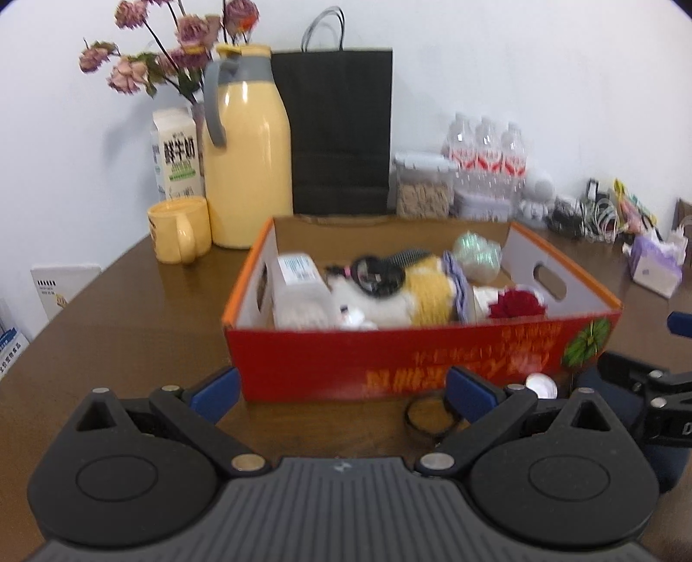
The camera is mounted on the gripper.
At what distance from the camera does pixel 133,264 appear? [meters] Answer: 0.43
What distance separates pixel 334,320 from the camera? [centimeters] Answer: 25
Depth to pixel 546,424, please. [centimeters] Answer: 8
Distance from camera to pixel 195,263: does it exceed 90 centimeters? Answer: No.
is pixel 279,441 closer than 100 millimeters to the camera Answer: No.
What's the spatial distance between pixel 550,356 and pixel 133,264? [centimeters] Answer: 55
